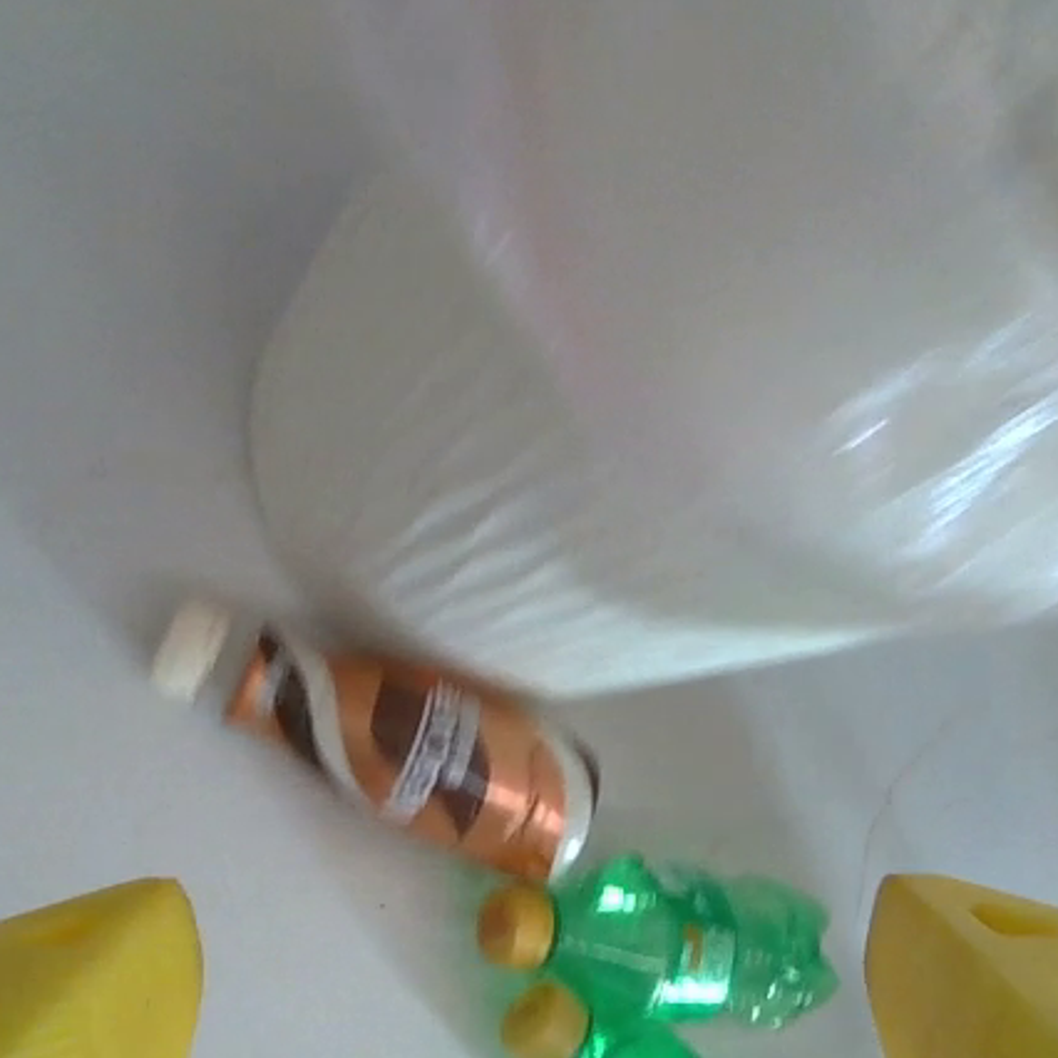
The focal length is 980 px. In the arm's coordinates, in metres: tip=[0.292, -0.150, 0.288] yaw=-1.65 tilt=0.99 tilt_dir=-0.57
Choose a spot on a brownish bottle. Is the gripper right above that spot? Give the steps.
Brownish bottle: at (403, 741)
Spot straight below the gripper: (29, 951)
Error right in the picture ≈ 0.098 m
Error up in the picture ≈ 0.067 m
Picture right, in the arm's axes = (cos(yaw), sin(yaw)) = (cos(-1.65), sin(-1.65)) = (-0.079, -0.997)
Picture up, in the arm's axes = (-sin(yaw), cos(yaw)) = (0.997, -0.079)
Move = error right × picture right + error up × picture up = 0.098 × (-0.079, -0.997) + 0.067 × (0.997, -0.079) = (0.059, -0.103) m
Goal = tip + move = (0.292, -0.150) + (0.059, -0.103) = (0.351, -0.253) m
Distance to move = √(0.059² + (-0.103)²) = 0.119 m
Lined up (within 0.02 m)? 0.119 ≥ 0.02, so no
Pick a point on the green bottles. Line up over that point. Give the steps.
Green bottles: at (676, 940)
Spot straight below the gripper: (29, 951)
Error right in the picture ≈ 0.213 m
Error up in the picture ≈ 0.004 m
Picture right, in the arm's axes = (cos(yaw), sin(yaw)) = (cos(-1.65), sin(-1.65)) = (-0.079, -0.997)
Picture up, in the arm's axes = (-sin(yaw), cos(yaw)) = (0.997, -0.079)
Move = error right × picture right + error up × picture up = 0.213 × (-0.079, -0.997) + 0.004 × (0.997, -0.079) = (-0.013, -0.213) m
Goal = tip + move = (0.292, -0.150) + (-0.013, -0.213) = (0.279, -0.363) m
Distance to move = √((-0.013)² + (-0.213)²) = 0.213 m
Lined up before moving (within 0.02 m)? 0.213 ≥ 0.02, so no
